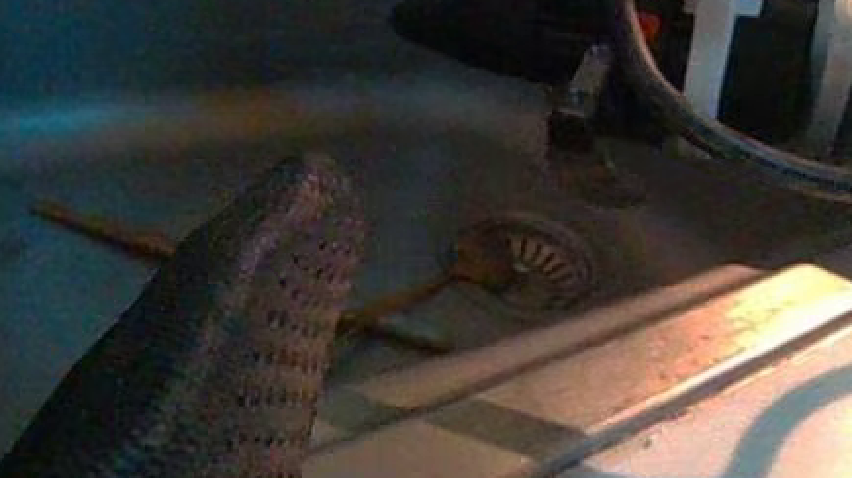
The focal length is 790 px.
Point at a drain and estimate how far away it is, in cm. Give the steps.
Position in the image: (523, 263)
Edge pixels: (457, 246), (596, 286)
Apparent span = √((596 − 457)² + (286 − 246)²) = 145 px
Actual span ≈ 8.8 cm
Depth = focal length × actual span ÷ apparent span = 790 × 8.8 ÷ 145 = 47.9 cm
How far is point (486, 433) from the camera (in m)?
0.14
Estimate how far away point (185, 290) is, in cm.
7.1
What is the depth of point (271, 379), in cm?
7.4
